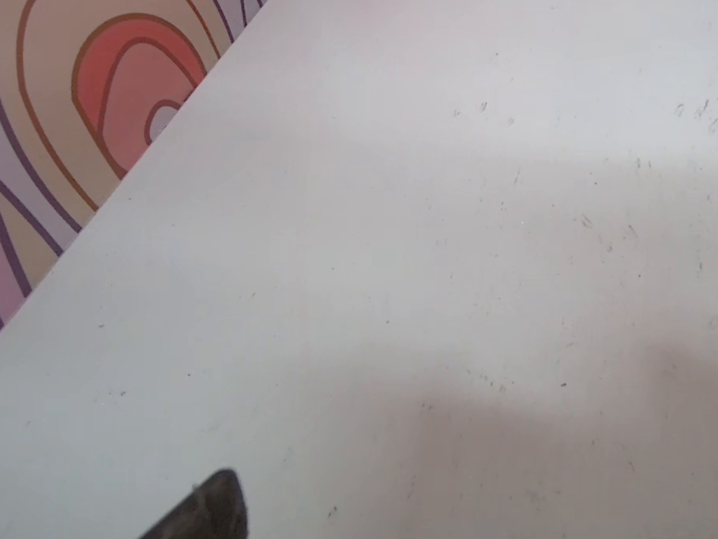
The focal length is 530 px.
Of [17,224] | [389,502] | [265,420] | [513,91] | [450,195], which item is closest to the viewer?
[389,502]

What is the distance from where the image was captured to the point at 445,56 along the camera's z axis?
287mm

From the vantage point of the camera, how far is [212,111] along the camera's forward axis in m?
0.316

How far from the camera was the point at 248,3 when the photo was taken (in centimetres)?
44.7

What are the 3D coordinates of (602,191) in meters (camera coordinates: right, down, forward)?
(0.102, -0.030, 0.206)

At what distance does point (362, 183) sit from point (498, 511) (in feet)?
0.473

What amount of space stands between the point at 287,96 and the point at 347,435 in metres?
0.186

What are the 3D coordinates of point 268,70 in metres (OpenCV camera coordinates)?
(-0.050, -0.110, 0.325)

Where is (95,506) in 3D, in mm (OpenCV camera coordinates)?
(-79, 69, 208)

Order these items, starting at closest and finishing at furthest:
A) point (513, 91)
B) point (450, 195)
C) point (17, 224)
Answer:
1. point (450, 195)
2. point (513, 91)
3. point (17, 224)

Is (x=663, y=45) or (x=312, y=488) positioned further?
(x=663, y=45)

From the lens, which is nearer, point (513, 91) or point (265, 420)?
point (265, 420)

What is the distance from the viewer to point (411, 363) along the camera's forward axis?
0.640 ft

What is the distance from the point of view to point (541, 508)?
0.157 meters

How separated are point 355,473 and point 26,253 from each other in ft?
0.780

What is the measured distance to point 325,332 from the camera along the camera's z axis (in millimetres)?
214

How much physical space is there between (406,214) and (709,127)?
143mm

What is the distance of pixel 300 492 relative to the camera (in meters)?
0.186

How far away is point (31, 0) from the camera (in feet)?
1.020

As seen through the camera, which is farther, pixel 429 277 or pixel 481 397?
pixel 429 277

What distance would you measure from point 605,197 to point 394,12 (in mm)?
192

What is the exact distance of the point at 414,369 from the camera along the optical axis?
0.636 ft

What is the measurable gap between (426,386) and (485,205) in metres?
0.077
